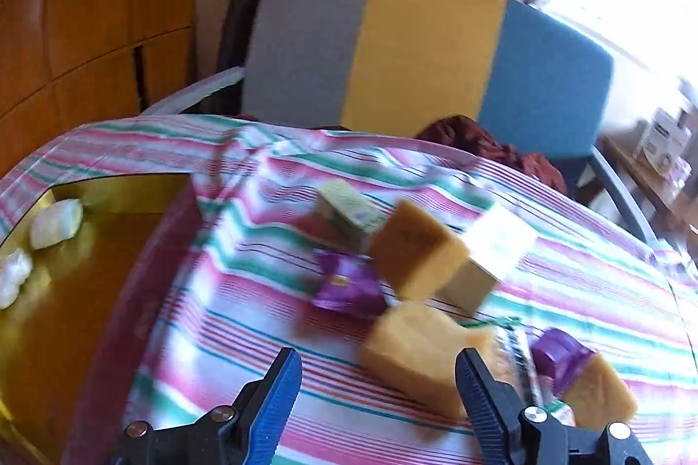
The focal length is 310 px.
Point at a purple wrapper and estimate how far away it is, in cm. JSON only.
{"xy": [352, 289], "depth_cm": 21.6}
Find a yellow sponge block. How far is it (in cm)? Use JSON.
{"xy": [416, 252], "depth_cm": 21.7}
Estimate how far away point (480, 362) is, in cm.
10.5
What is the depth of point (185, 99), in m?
0.62
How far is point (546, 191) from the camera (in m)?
0.39
